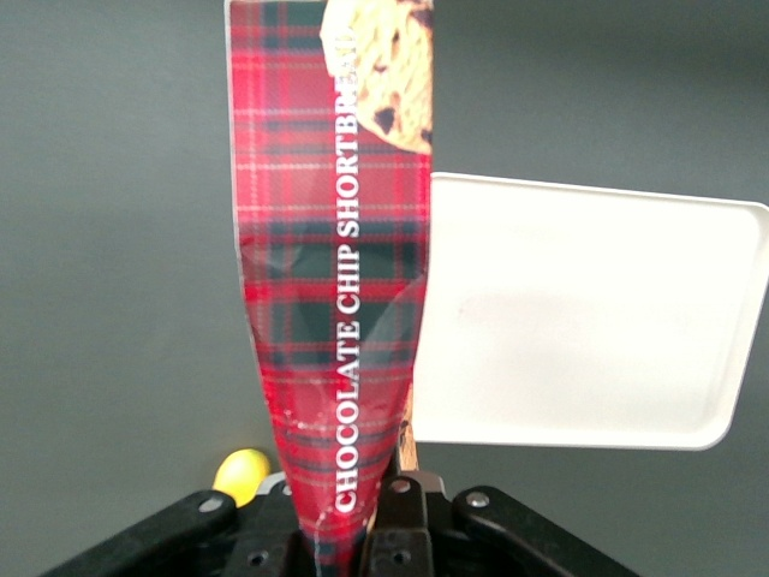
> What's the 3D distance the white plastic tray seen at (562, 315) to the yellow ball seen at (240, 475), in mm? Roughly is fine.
351 millimetres
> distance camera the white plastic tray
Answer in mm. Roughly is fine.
478 millimetres
